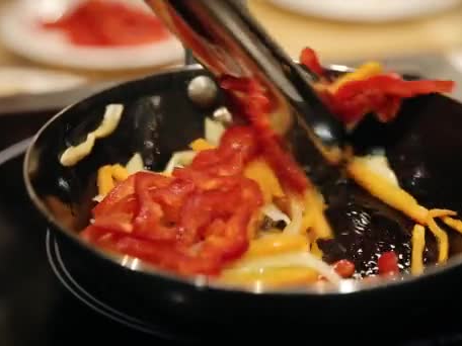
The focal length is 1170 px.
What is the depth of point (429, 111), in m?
0.580
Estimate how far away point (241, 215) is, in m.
0.503
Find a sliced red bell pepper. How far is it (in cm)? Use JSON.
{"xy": [184, 209], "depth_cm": 50.6}
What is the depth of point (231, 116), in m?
0.604
